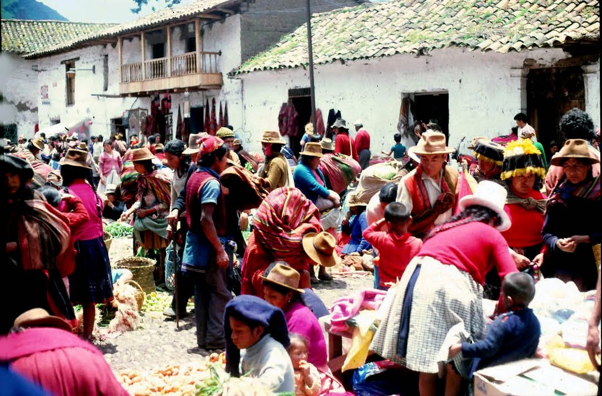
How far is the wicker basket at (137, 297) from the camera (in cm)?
728.5
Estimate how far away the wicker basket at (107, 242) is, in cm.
889.8
